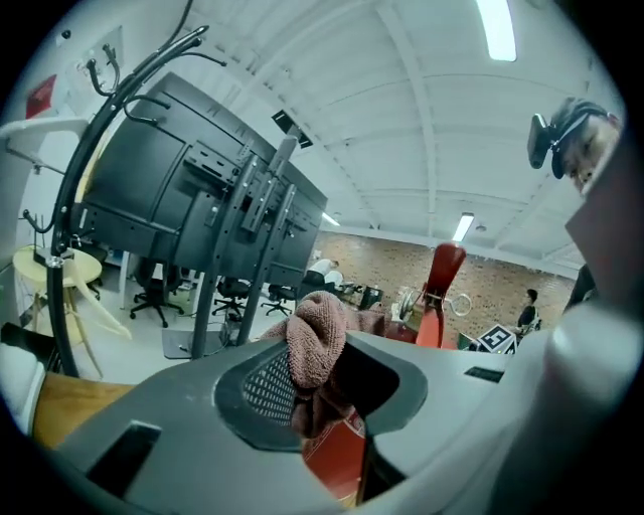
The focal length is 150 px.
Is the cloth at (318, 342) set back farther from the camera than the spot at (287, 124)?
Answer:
no
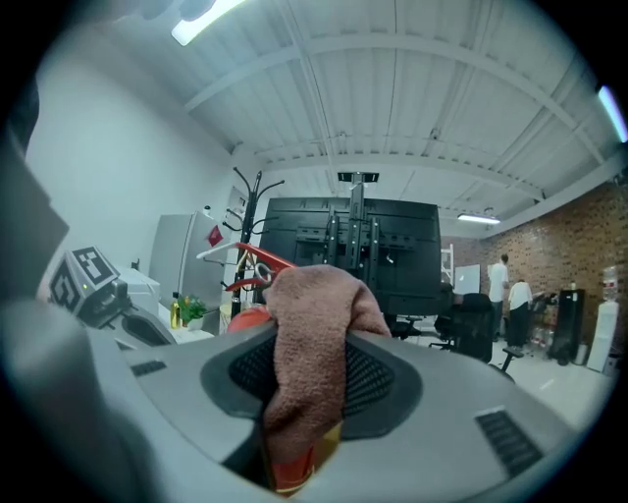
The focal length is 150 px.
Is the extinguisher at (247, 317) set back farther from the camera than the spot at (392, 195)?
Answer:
no
